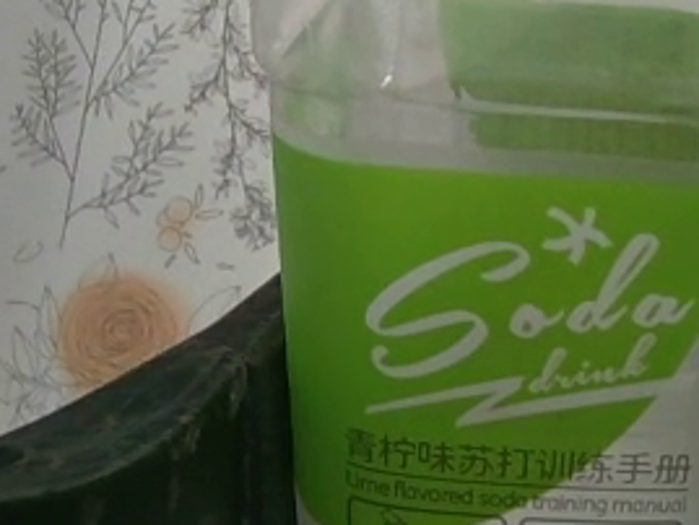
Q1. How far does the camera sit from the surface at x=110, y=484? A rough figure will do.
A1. approximately 73 millimeters

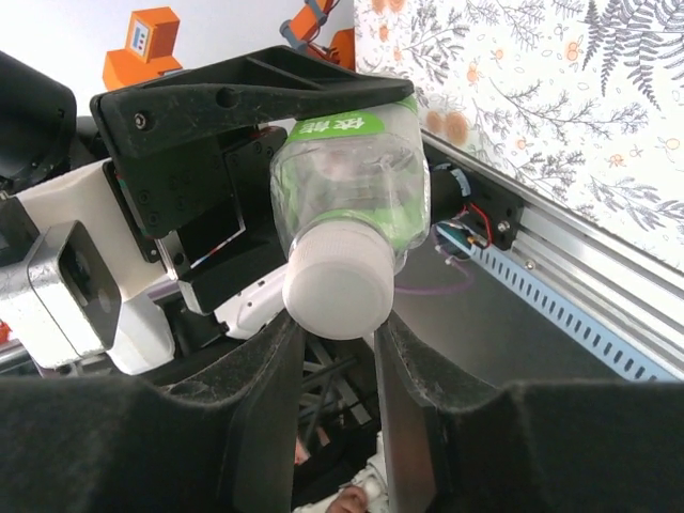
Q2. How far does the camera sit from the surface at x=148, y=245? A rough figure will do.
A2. approximately 192 millimeters

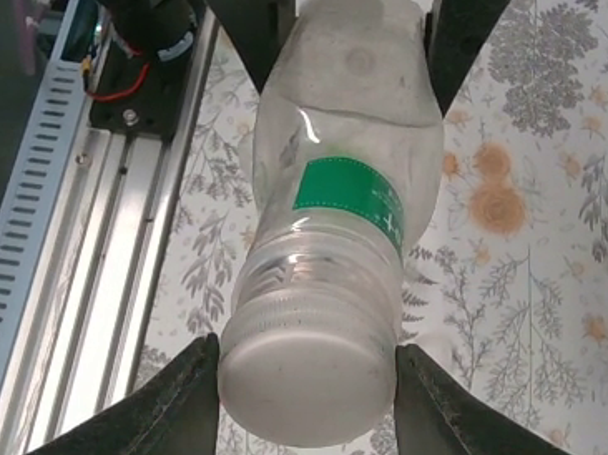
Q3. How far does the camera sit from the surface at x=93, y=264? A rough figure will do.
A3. approximately 502 millimeters

